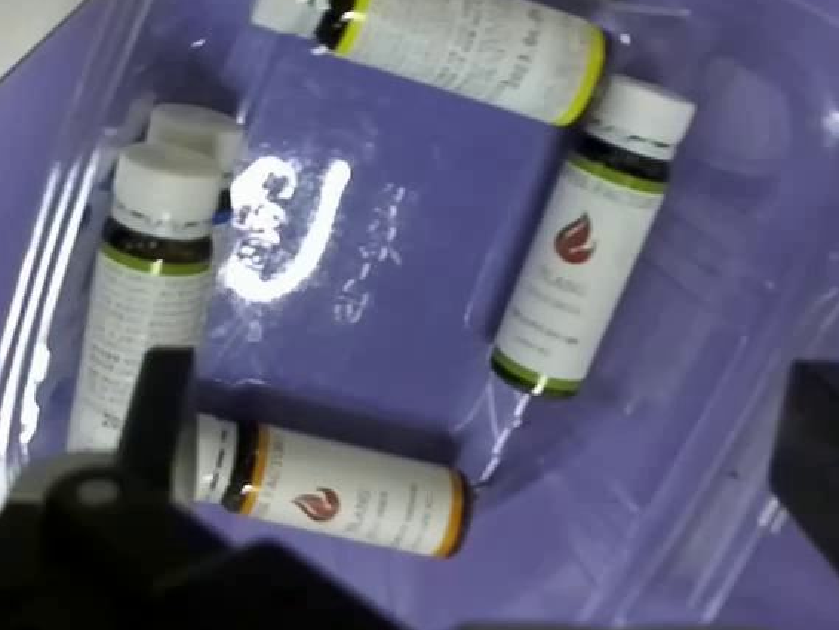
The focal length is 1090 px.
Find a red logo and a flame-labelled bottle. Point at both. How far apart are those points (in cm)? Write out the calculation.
Red logo: pixel (319, 507), depth ≈ 27.5 cm
Flame-labelled bottle: pixel (609, 189), depth ≈ 25.4 cm
Difference across the image ≈ 10.4 cm
Depth difference = 27.5 - 25.4 = 2.1 cm
Straight-line distance = √(difference across the image² + depth difference²) = √(10.4² + 2.1²) = 10.6 cm
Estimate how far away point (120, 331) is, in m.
0.237
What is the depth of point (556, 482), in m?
0.305
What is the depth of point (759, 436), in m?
0.305
